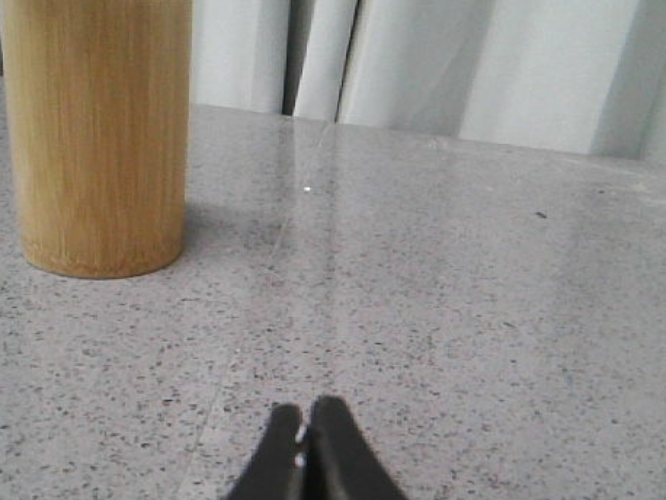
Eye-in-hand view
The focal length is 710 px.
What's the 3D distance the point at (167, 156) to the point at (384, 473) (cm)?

26.2 cm

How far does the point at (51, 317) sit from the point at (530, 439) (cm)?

19.8 cm

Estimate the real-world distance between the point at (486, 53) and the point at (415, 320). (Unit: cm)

41.2 cm

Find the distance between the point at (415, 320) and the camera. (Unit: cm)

33.7 cm

